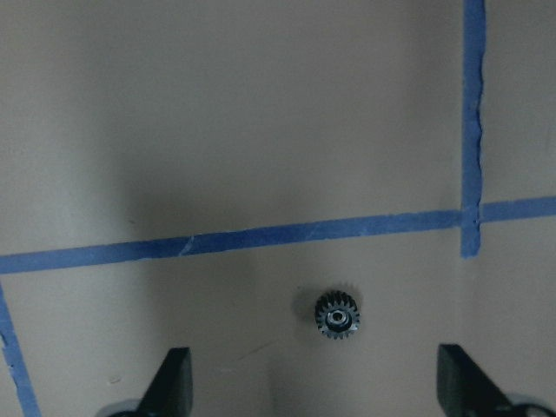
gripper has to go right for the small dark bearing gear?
yes
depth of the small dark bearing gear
The depth is 206mm.
